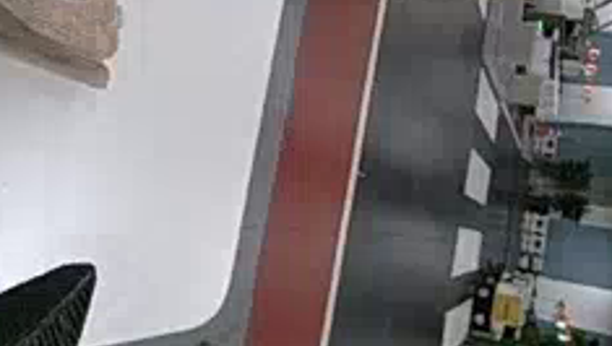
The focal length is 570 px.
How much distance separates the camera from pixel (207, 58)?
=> 43.7 centimeters
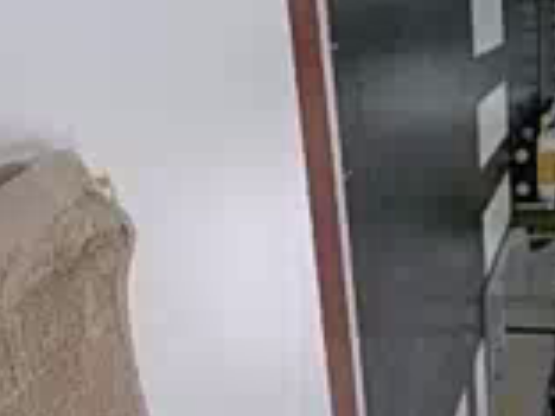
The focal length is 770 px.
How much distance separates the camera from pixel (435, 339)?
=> 493.9 centimeters
